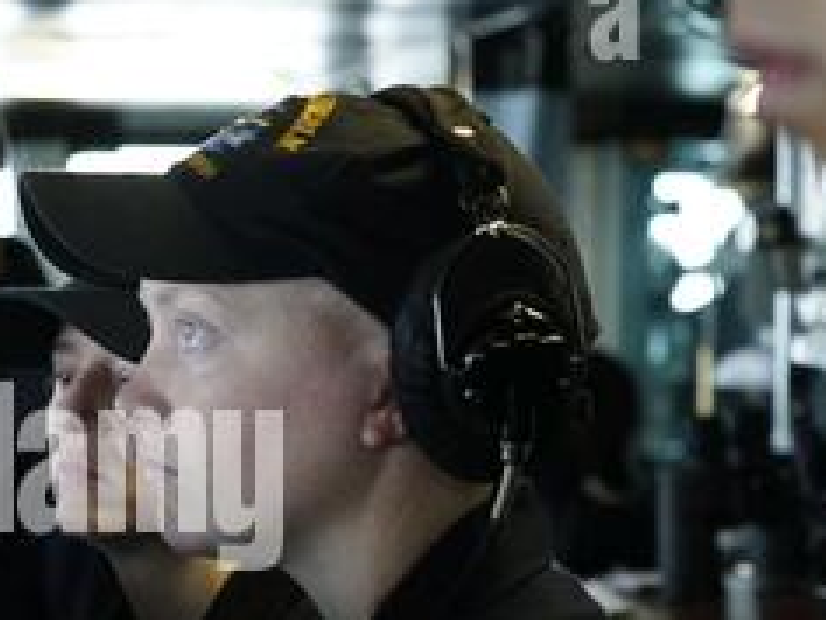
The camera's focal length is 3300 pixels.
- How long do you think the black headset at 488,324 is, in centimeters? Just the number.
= 18
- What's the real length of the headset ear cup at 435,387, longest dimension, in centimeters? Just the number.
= 10
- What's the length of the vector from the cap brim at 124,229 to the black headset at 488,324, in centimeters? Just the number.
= 20
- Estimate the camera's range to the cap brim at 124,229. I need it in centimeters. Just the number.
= 164
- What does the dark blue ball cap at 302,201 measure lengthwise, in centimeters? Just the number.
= 25
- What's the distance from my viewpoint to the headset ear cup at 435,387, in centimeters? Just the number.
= 157
